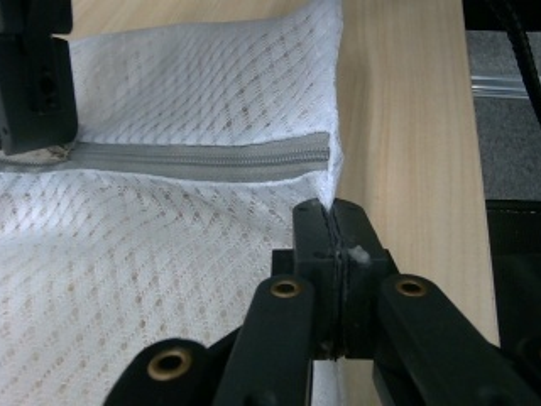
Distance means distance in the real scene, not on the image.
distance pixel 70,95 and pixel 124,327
84 millimeters
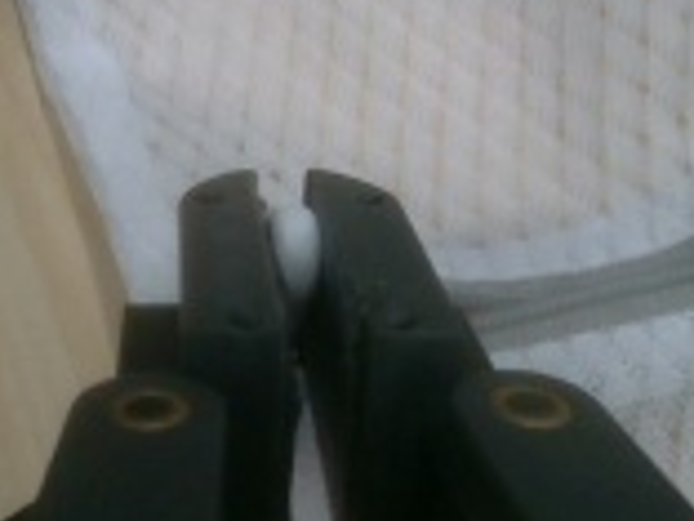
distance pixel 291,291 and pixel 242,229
7 millimeters
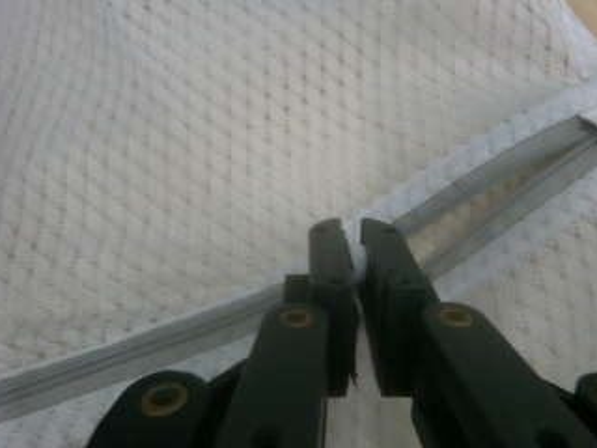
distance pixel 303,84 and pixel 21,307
117 millimeters
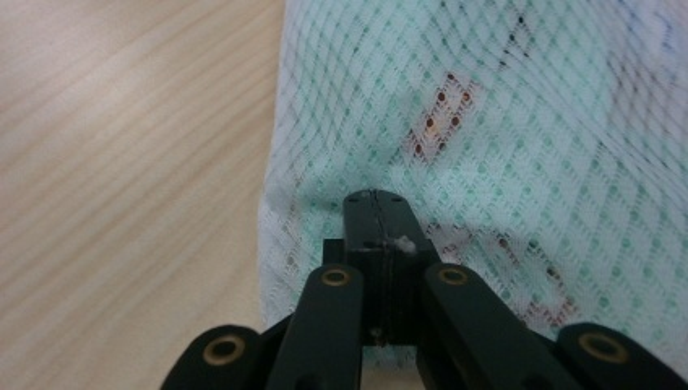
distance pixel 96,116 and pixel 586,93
191 millimeters
